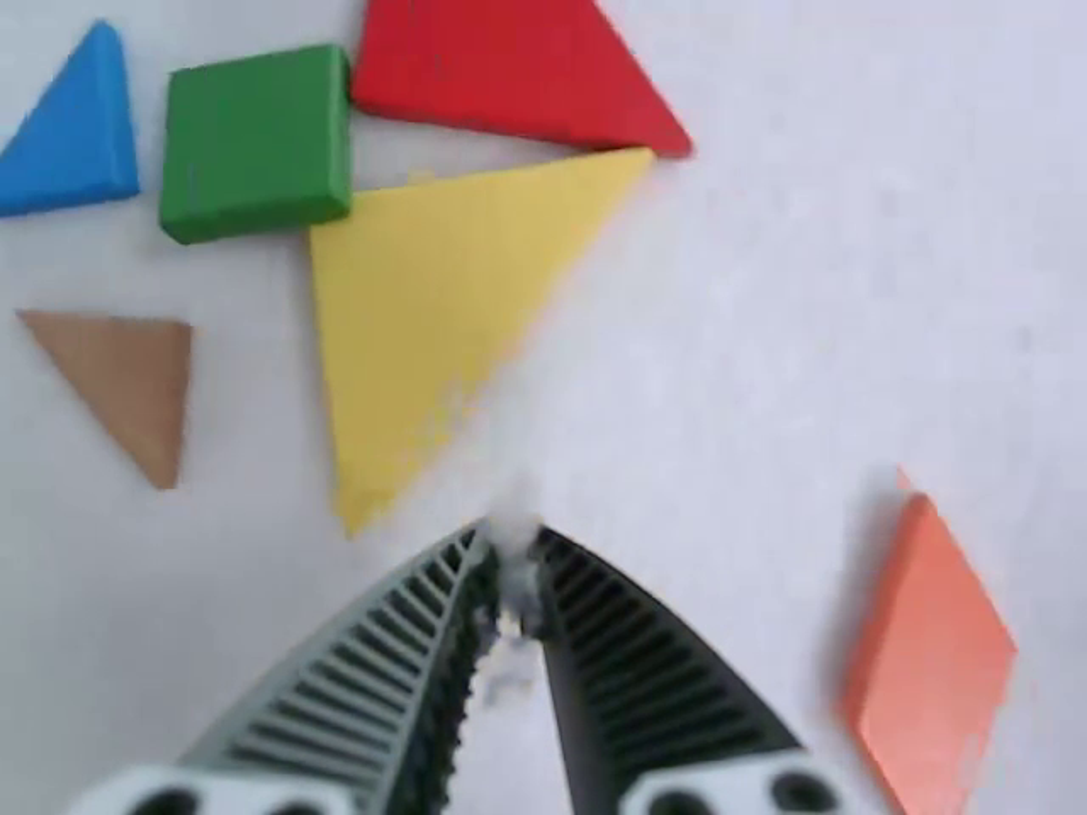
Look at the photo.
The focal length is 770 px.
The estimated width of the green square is 3.5 cm.
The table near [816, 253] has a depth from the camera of 14.8 cm.
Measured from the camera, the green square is 14.1 cm away.
